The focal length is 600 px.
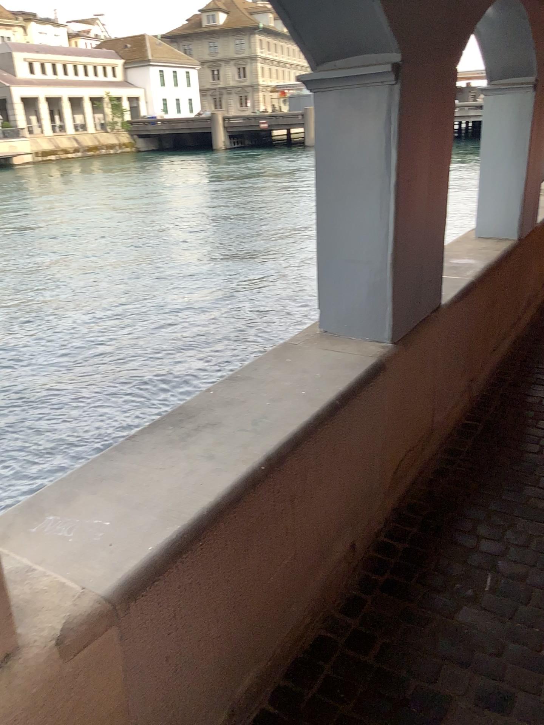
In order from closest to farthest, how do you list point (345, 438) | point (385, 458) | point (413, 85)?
point (345, 438), point (413, 85), point (385, 458)

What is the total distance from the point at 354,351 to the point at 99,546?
1.22 m

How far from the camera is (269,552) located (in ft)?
5.09

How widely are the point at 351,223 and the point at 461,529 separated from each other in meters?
1.23

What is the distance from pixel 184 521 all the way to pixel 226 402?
58 cm

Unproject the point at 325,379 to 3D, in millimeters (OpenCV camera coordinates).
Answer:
(178, 81, 1955)

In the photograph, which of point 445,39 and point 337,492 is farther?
point 445,39

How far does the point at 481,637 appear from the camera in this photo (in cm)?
182

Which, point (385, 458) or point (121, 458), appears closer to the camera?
point (121, 458)

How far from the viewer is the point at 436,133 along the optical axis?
214 cm

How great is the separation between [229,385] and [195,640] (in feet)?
2.73

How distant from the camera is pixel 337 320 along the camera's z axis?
2371 millimetres

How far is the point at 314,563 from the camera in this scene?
1796 millimetres

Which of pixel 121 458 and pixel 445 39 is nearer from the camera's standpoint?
pixel 121 458

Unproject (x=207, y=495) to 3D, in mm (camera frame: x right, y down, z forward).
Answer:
(-147, 324, 1389)

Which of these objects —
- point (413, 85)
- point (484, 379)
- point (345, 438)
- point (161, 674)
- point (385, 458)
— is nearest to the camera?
point (161, 674)

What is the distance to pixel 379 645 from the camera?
181 cm

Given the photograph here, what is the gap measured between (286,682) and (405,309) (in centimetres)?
132

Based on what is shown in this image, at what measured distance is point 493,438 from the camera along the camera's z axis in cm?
293

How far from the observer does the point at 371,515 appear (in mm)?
2150

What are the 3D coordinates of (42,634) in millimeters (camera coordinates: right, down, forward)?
(-389, 478, 1031)

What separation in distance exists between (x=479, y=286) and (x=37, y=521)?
2.27 metres

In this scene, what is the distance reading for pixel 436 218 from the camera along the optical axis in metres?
2.28
